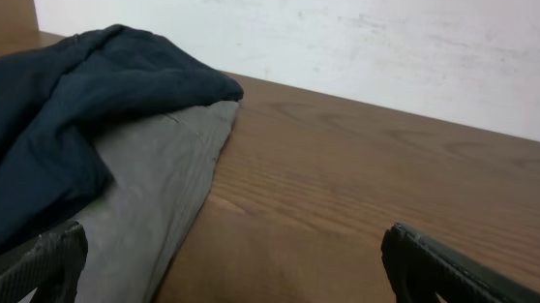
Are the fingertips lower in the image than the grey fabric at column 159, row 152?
Yes.

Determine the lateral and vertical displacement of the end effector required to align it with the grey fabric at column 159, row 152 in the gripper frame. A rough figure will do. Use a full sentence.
The gripper should go 8 centimetres to the left and 8 centimetres down.

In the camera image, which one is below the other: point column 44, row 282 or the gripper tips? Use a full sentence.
Point column 44, row 282 appears below the gripper tips in the camera image.

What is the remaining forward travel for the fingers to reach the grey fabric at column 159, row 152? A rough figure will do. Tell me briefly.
About 19 centimetres along the axis.

